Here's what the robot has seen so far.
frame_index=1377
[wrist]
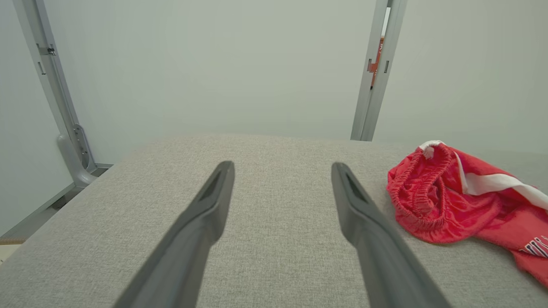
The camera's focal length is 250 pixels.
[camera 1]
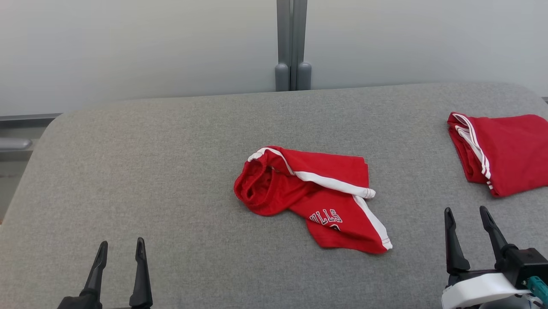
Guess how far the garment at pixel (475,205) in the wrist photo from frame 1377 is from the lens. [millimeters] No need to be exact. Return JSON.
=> {"value_mm": 270}
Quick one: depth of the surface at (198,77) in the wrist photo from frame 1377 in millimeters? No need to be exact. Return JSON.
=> {"value_mm": 779}
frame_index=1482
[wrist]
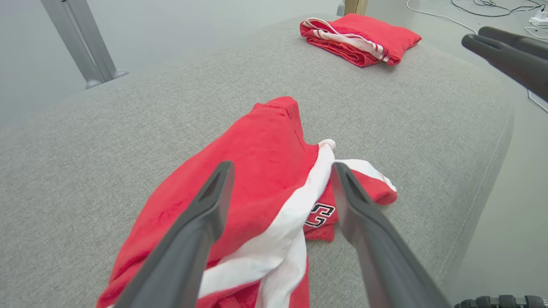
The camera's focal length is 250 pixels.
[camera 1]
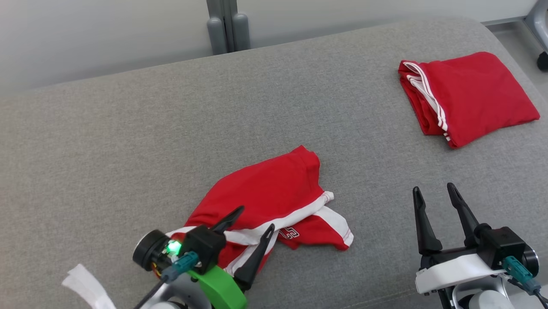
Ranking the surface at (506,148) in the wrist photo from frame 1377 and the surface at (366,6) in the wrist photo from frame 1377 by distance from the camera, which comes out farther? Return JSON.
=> {"value": "surface at (506,148) in the wrist photo from frame 1377"}
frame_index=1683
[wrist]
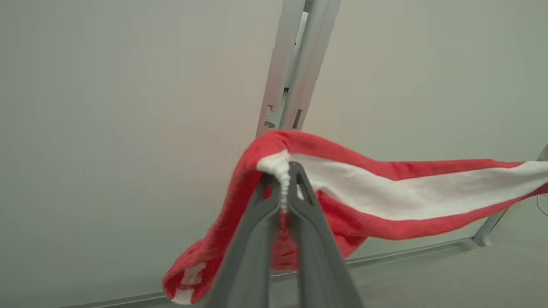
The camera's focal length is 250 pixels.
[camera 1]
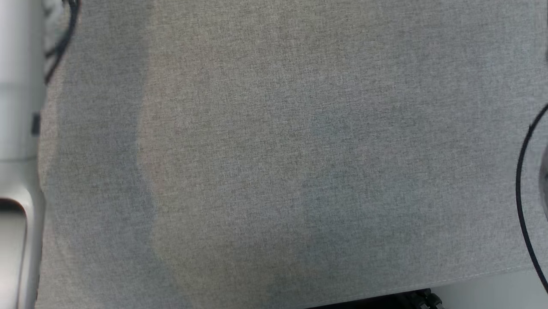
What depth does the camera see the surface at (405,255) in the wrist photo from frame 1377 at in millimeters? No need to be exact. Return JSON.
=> {"value_mm": 63}
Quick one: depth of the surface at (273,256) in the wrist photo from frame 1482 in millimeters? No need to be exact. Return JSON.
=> {"value_mm": 151}
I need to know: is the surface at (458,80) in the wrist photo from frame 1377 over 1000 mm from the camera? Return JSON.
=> {"value": false}
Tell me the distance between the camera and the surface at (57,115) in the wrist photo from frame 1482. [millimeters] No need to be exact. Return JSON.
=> {"value_mm": 301}
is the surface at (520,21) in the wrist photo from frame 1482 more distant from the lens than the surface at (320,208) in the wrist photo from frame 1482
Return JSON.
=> {"value": true}
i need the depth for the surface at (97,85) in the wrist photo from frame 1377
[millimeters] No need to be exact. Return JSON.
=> {"value_mm": 820}
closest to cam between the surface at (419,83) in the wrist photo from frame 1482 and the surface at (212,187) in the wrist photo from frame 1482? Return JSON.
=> {"value": "surface at (212,187) in the wrist photo from frame 1482"}
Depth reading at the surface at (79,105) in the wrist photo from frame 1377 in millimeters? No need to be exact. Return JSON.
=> {"value_mm": 857}
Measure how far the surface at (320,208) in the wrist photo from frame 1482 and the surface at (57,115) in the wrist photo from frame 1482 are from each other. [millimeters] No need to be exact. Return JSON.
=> {"value_mm": 344}
